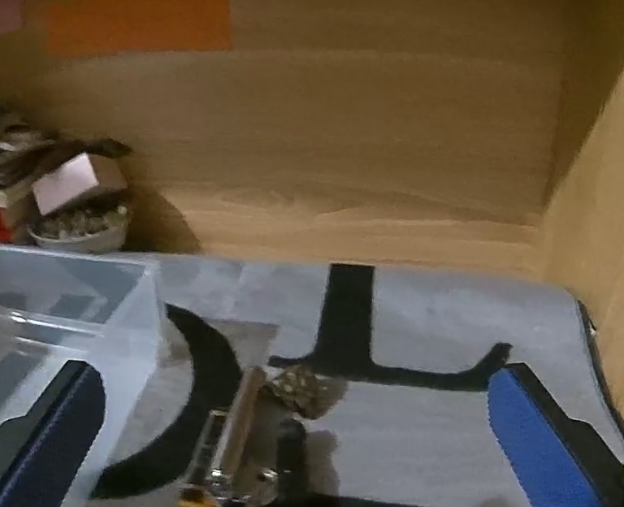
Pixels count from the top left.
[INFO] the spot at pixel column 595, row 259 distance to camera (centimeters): 34.9
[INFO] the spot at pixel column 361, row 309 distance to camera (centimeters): 41.0
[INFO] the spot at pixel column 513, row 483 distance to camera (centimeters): 25.2
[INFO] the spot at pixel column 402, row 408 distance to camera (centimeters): 31.3
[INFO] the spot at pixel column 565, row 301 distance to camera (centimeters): 36.6
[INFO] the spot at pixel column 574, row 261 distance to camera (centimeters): 39.1
